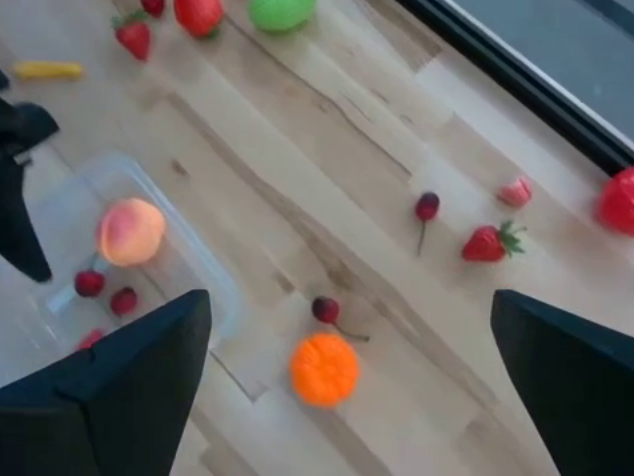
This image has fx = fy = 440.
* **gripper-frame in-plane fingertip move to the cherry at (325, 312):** Left 0.9 centimetres, down 12.1 centimetres.
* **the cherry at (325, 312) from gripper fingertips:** 23.7 centimetres.
